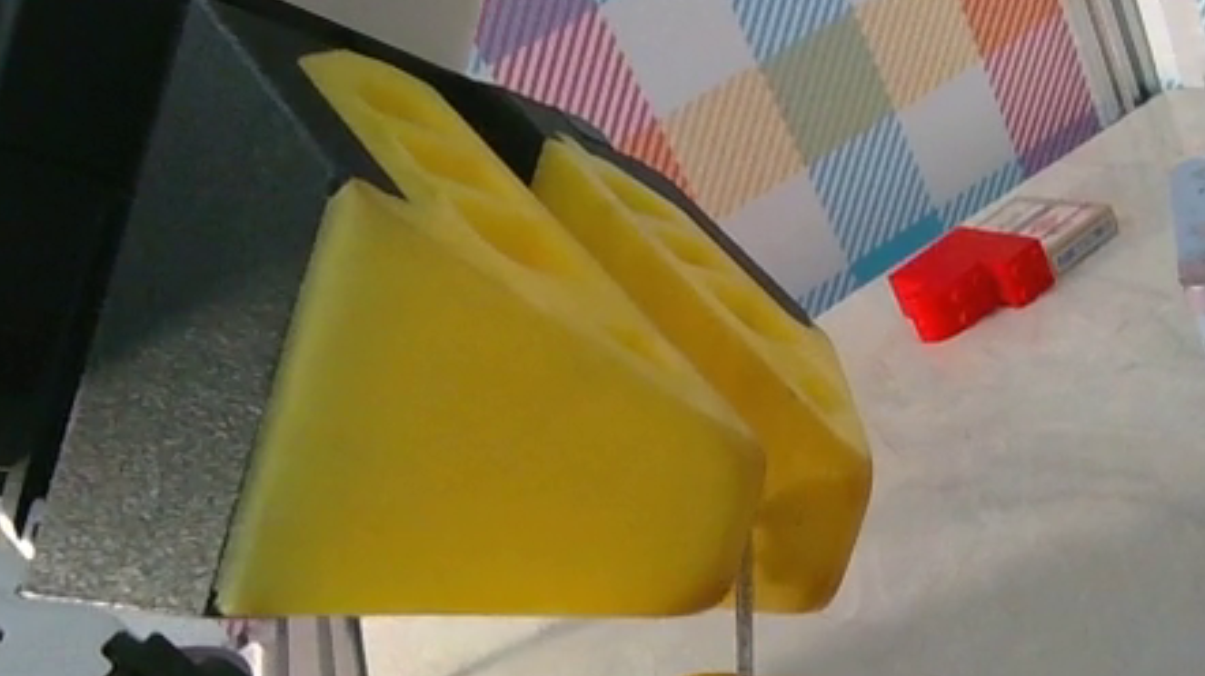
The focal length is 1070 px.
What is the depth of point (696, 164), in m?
0.773
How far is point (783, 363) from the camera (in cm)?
11.1
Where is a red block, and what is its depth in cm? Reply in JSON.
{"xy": [974, 273], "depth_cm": 63.7}
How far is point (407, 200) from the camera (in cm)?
8.3
